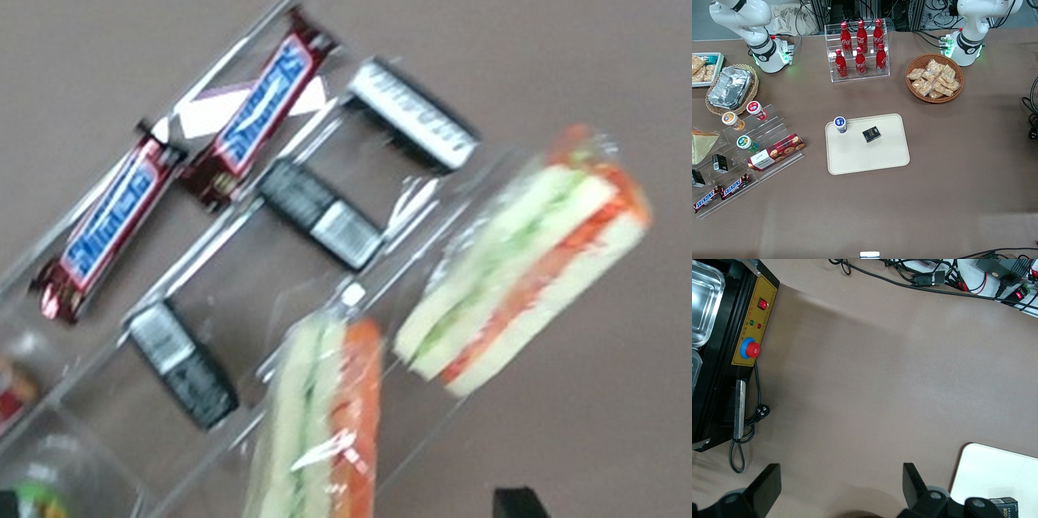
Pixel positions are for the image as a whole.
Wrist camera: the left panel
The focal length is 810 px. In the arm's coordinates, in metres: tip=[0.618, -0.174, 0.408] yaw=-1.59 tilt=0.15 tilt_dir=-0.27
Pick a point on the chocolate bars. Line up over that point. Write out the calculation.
Chocolate bars: at (258, 112)
Spot straight below the gripper: (283, 307)
Offset right in the picture ≈ -0.014 m
Offset up in the picture ≈ 0.129 m
Picture right, in the arm's axes = (cos(yaw), sin(yaw)) = (cos(-1.59), sin(-1.59)) = (-0.019, -1.000)
Picture up, in the arm's axes = (-sin(yaw), cos(yaw)) = (1.000, -0.019)
Move = offset right × picture right + offset up × picture up = -0.014 × (-0.019, -1.000) + 0.129 × (1.000, -0.019) = (0.129, 0.012) m
New position = tip + move = (0.618, -0.174) + (0.129, 0.012) = (0.747, -0.162) m
Length of the move = √(0.129² + 0.012²) = 0.130 m
Lined up already (within 0.02 m)? 0.130 ≥ 0.02, so no
